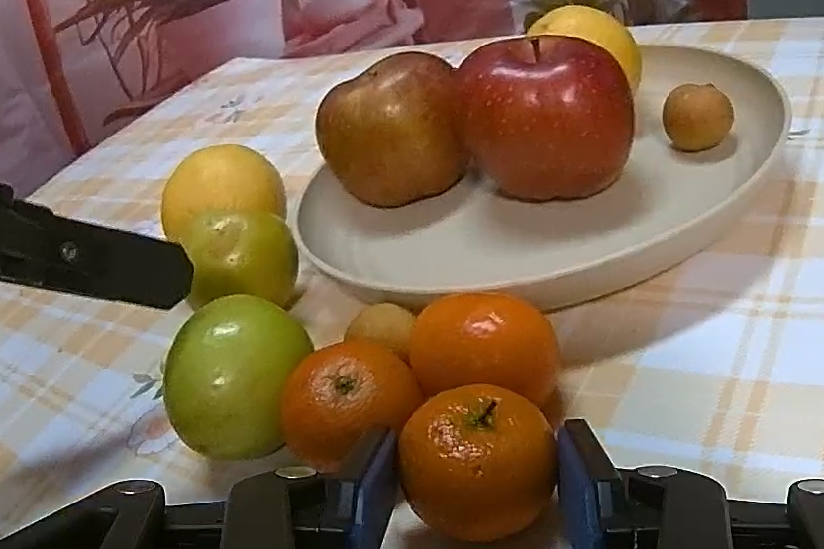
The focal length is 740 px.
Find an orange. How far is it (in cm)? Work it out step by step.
Location: (474, 451)
Edge pixels: (476, 384), (476, 541)
Apparent span = 541 − 384 = 157 px
True span ≈ 3.0 cm
Depth = focal length × true span ÷ apparent span = 740 × 3.0 ÷ 157 = 14.1 cm
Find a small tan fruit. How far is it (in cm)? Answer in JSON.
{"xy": [700, 112], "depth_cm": 27.3}
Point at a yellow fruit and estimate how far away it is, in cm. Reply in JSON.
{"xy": [216, 179], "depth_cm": 29.1}
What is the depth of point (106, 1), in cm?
67.3
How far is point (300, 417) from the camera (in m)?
0.185
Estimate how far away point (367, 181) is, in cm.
29.8
